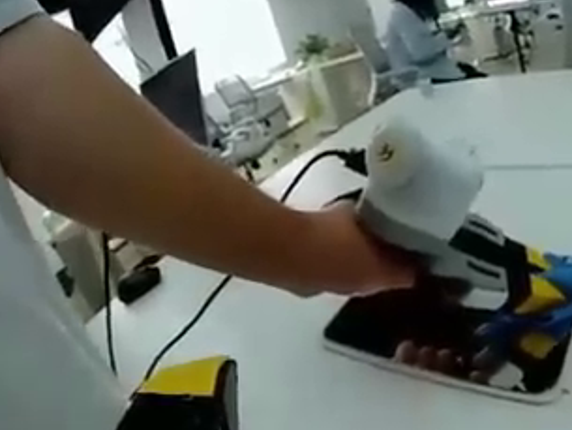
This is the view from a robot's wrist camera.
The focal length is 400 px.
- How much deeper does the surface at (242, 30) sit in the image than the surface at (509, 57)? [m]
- 0.79 m
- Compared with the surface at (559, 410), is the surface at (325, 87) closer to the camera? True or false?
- false
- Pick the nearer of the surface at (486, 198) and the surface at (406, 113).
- the surface at (486, 198)
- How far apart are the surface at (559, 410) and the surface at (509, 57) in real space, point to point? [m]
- 5.06 m
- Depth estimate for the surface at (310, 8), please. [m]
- 5.30 m
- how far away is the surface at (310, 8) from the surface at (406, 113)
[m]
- 5.11 m
